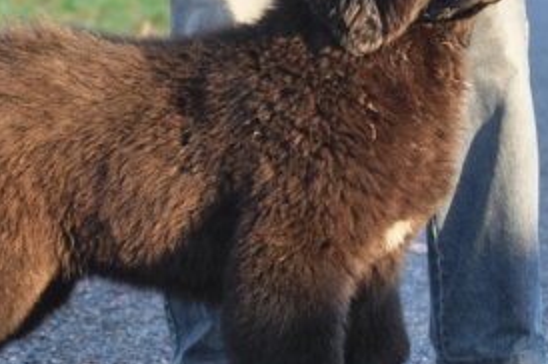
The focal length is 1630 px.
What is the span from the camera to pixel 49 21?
183 inches

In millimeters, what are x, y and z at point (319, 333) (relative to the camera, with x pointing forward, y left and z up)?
(4149, -113, -381)

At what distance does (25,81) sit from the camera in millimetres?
4333

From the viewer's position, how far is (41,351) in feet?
18.4

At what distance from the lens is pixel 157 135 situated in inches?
168

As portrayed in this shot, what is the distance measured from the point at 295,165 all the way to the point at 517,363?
1.02 m

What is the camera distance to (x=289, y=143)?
4194 millimetres

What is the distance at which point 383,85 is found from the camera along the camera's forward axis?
425cm

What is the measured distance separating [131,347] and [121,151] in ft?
5.11

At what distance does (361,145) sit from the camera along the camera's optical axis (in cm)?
419

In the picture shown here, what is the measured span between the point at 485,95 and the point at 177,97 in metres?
0.99

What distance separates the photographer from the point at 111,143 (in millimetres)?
4276

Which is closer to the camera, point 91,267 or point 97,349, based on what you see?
point 91,267

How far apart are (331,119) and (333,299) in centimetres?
46

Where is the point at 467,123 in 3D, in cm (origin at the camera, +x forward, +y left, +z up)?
(474, -56, 17)

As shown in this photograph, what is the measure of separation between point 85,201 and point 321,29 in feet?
2.51

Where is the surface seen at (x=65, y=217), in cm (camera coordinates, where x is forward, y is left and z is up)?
(430, 55, -9)

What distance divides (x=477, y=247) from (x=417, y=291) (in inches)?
66.9

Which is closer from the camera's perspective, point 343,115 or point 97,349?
point 343,115

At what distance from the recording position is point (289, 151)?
4.19 metres
